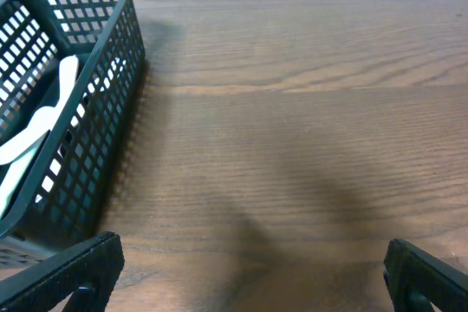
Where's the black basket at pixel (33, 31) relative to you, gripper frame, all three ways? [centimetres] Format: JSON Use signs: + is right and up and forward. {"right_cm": -24.5, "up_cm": 6.7, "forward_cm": 26.6}
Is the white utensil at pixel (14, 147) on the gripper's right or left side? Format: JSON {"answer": "left"}
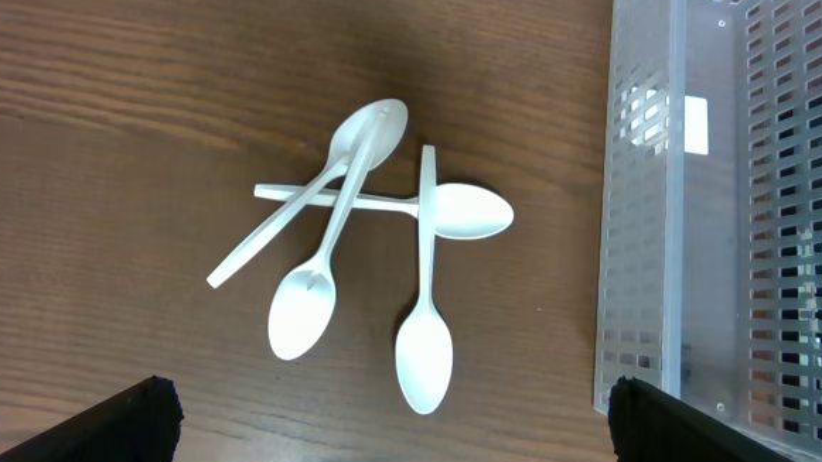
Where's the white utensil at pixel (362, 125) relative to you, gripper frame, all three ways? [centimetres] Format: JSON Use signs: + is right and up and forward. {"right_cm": -1.7, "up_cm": 0.8, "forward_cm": 23.3}
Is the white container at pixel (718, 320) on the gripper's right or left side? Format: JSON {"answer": "right"}
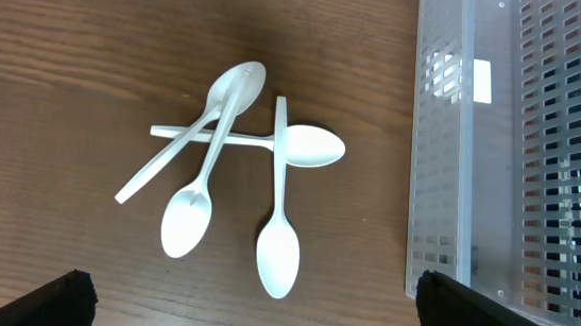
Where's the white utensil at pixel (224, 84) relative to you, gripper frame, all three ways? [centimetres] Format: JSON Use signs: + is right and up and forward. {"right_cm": -2.3, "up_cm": 0.5, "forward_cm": 23.3}
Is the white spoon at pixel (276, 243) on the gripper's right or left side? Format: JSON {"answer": "right"}
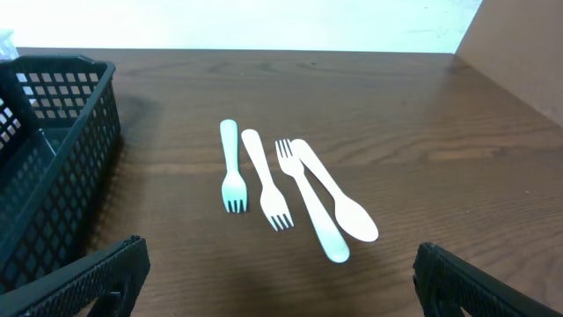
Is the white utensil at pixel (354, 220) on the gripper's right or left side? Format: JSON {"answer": "right"}
